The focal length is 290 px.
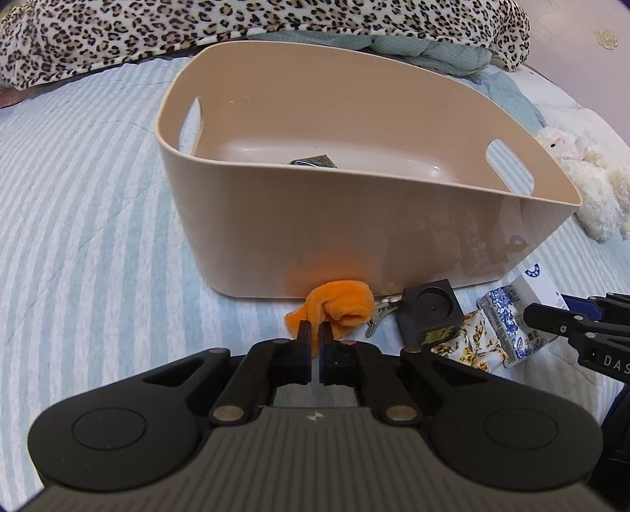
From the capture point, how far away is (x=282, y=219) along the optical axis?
0.397 feet

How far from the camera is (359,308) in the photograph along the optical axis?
0.153 m

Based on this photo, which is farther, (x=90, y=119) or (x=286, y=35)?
(x=286, y=35)

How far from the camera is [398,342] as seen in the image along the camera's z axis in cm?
19.3

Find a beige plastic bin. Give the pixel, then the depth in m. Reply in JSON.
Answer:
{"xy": [354, 236], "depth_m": 0.136}

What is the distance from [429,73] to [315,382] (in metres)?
0.308

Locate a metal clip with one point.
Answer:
[380,311]

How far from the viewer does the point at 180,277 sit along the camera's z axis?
0.192 metres

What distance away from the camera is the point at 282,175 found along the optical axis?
3.94 inches

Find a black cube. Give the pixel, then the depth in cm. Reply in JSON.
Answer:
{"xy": [429, 315], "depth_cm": 16.8}

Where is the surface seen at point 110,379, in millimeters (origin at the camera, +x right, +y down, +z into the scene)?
(-130, 78, 140)

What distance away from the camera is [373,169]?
0.303 metres

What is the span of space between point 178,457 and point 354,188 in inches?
3.98

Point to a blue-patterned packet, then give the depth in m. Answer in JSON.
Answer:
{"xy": [508, 319], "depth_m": 0.192}

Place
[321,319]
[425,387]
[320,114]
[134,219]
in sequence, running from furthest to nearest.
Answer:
[320,114]
[134,219]
[321,319]
[425,387]

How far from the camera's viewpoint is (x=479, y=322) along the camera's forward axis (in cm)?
18.5

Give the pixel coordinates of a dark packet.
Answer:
[315,160]

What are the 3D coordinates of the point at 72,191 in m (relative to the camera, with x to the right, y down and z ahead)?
(-0.243, -0.065, 0.214)

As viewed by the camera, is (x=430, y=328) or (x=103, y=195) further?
(x=103, y=195)

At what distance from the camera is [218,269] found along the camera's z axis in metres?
0.157

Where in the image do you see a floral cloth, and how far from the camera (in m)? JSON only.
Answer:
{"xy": [469, 343], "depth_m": 0.170}

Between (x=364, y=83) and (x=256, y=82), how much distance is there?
0.106 metres

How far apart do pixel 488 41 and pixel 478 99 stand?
0.528m
